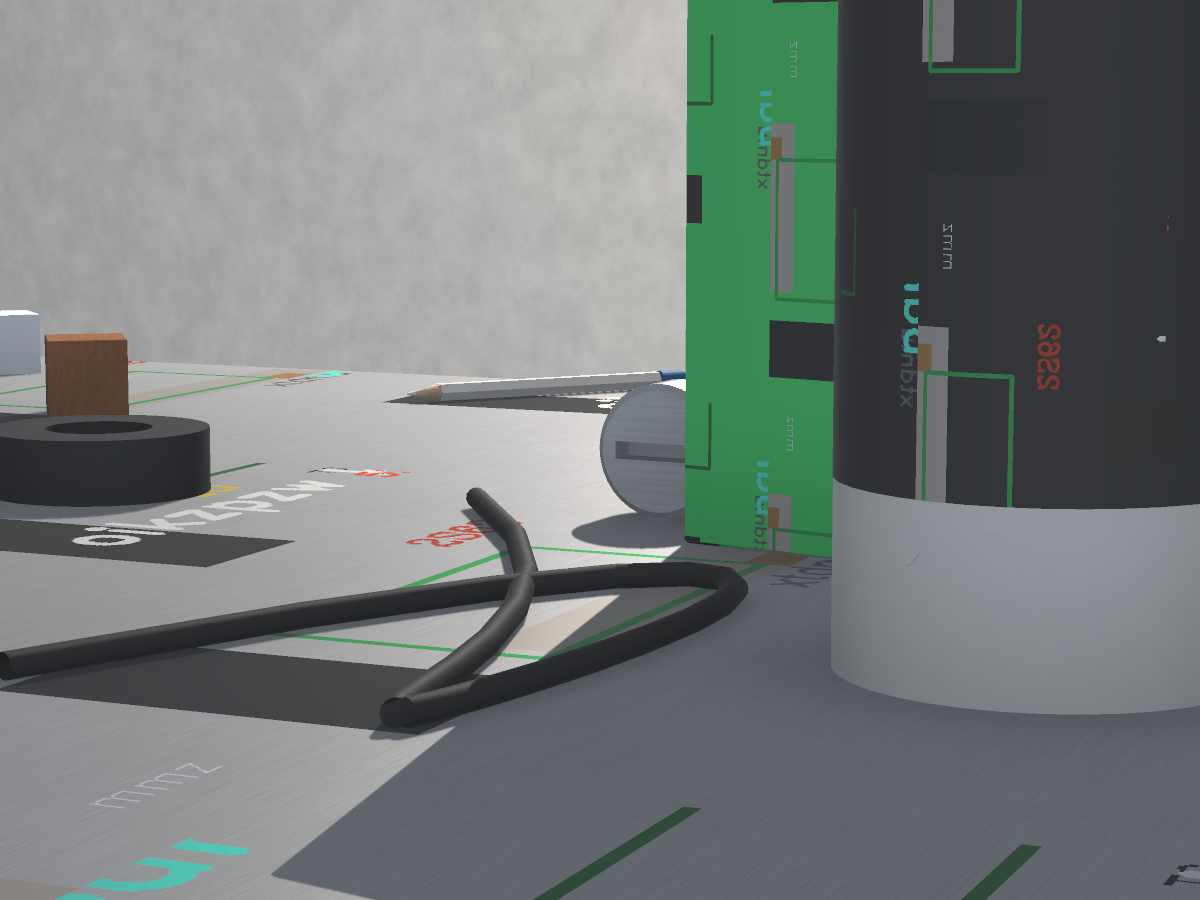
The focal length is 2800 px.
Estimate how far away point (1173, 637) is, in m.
0.541
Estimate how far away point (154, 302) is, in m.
4.402
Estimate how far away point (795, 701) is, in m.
0.550
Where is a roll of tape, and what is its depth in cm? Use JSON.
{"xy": [103, 460], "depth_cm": 80.3}
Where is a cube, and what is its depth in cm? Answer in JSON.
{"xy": [86, 374], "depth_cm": 101.4}
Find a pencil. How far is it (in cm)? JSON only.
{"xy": [545, 385], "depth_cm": 109.1}
